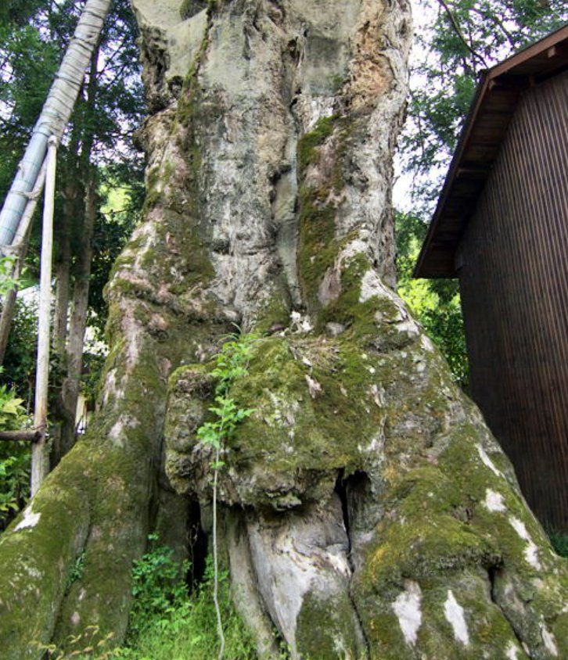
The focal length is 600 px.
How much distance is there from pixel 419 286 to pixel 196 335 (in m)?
20.7

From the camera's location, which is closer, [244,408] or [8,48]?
[244,408]

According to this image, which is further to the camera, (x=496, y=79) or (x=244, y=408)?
(x=496, y=79)

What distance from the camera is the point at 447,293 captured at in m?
17.4

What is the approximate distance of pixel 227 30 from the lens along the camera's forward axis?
24.6ft

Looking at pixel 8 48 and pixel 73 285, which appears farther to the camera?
pixel 73 285

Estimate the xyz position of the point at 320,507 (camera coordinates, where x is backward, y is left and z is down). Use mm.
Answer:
(-4258, -258, 1261)

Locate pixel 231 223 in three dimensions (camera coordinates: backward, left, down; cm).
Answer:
(-670, 59, -119)

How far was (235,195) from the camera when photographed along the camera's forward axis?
22.3ft

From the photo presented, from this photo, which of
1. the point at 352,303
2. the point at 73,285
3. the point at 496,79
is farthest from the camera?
the point at 73,285

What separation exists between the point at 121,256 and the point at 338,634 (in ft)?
13.7

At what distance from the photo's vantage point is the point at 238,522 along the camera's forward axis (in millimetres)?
4695

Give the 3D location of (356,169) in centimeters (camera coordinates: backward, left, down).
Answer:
(-645, -78, -172)

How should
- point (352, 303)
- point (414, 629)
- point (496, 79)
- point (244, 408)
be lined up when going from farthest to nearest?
point (496, 79)
point (352, 303)
point (244, 408)
point (414, 629)

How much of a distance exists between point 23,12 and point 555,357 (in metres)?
12.8

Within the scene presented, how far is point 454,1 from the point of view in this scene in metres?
15.3

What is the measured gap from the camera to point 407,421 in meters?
4.58

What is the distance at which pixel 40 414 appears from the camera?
596 centimetres

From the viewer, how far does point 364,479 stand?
171 inches

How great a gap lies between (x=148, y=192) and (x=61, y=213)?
7.57 metres

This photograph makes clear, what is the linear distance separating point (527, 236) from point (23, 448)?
8004 mm

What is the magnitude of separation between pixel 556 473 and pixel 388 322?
5.39 metres

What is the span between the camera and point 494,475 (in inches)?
170
